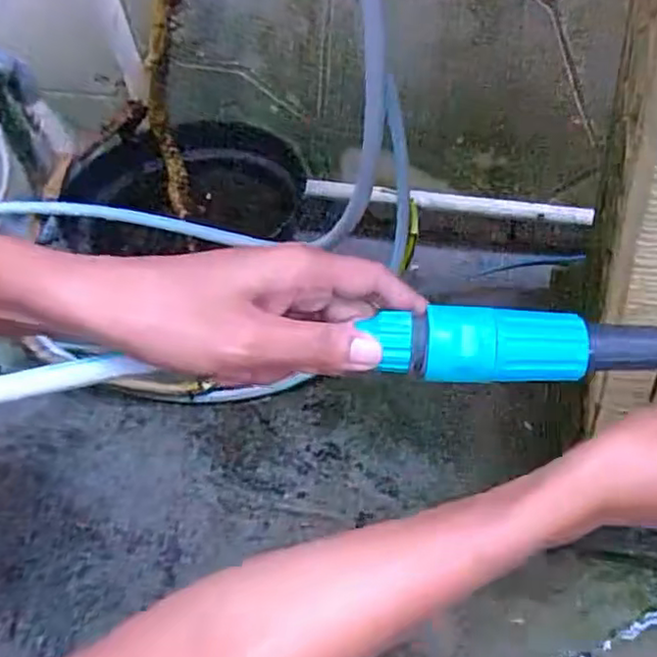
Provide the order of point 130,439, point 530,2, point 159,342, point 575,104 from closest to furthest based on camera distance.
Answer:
point 159,342 < point 530,2 < point 575,104 < point 130,439

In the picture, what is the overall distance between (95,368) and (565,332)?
0.200 metres

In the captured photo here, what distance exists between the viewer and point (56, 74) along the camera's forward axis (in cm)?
74.9

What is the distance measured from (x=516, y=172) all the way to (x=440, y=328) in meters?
0.437

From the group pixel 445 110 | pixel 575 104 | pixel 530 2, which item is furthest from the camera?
pixel 445 110

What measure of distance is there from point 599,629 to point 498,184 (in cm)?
42.9

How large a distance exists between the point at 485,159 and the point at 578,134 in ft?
0.344

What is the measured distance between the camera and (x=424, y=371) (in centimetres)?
28.7

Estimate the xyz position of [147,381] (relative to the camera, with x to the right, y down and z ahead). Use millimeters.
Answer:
(-165, 42, 672)

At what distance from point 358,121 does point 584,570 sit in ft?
1.581

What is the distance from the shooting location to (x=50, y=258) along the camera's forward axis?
279mm

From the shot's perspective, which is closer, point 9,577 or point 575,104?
point 575,104

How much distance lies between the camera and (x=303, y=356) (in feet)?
0.896

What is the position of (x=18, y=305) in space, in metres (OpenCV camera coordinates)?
(-0.118, -0.014, 0.279)

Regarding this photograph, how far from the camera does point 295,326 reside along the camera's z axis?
271 millimetres

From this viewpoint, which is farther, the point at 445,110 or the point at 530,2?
the point at 445,110

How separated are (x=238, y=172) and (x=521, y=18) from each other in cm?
36.5

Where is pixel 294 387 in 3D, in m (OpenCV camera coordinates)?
(-0.027, 0.053, 0.678)

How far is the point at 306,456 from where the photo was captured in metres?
0.632

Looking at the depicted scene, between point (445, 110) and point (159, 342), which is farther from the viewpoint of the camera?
point (445, 110)

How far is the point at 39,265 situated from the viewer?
276 millimetres

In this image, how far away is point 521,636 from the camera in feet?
1.722

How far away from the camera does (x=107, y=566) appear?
61.9 centimetres
